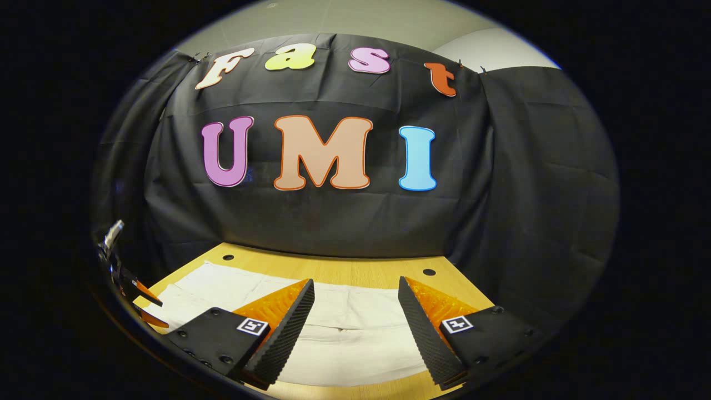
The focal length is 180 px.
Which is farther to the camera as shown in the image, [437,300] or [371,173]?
[371,173]

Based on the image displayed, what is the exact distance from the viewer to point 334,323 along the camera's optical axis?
0.354 meters

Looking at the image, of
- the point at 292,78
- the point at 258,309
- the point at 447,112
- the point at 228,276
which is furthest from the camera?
the point at 447,112

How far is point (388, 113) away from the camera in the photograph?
61.9 cm

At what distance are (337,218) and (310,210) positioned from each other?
0.346 ft

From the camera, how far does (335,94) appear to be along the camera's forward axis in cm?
57.0

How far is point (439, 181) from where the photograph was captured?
68.4 cm

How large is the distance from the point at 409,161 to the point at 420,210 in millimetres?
227

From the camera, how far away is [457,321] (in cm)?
6.5

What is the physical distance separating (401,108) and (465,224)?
0.664 metres

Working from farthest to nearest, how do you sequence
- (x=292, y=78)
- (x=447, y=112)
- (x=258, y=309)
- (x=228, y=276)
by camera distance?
(x=447, y=112) → (x=292, y=78) → (x=228, y=276) → (x=258, y=309)

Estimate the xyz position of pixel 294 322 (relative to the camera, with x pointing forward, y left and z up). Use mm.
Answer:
(89, 41, -88)

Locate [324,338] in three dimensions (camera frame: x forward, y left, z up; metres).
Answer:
(0.299, 0.074, -0.351)

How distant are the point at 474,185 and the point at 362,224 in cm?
56.5

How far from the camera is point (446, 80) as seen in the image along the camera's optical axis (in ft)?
2.067

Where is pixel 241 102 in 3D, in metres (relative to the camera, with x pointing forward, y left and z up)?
(0.493, 0.464, 0.468)

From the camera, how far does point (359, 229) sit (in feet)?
2.273

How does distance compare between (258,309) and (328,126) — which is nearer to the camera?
(258,309)

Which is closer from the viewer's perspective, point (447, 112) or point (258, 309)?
point (258, 309)

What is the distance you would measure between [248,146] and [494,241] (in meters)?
1.180

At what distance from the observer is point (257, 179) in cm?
57.7

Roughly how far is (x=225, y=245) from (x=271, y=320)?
0.840 meters

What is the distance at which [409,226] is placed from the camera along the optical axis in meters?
0.703
